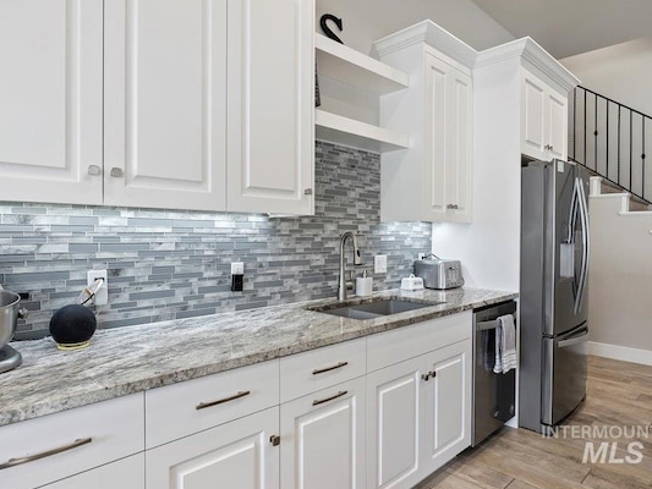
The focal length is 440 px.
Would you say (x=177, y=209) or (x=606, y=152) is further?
(x=606, y=152)

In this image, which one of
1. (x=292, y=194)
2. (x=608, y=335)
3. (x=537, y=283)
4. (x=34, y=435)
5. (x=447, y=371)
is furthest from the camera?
(x=608, y=335)

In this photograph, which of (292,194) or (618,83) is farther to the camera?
(618,83)

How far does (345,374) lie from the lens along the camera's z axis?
1.70 metres

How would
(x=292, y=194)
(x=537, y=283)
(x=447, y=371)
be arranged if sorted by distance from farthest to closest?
1. (x=537, y=283)
2. (x=447, y=371)
3. (x=292, y=194)

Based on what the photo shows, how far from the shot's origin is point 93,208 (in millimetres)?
1553

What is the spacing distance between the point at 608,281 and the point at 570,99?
106 inches

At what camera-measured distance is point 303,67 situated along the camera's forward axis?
6.26 ft

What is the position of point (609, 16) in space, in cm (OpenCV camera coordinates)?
(252, -204, 401)

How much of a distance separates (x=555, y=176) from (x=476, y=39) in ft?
5.48

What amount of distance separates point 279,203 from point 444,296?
136 centimetres

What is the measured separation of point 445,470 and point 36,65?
2553 millimetres

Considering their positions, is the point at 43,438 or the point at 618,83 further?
the point at 618,83

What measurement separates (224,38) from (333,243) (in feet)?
4.24

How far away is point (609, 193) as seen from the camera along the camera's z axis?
5.08 m

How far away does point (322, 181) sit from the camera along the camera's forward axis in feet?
8.09

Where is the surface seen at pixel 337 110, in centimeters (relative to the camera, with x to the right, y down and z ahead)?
(6, -79, 257)

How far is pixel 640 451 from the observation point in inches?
106

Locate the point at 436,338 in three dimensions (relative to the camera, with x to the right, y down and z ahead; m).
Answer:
(0.54, 0.46, 2.20)

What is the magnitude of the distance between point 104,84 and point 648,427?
3733 millimetres

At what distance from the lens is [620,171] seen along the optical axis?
573 centimetres

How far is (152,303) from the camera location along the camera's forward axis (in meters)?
1.73

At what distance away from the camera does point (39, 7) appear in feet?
3.78
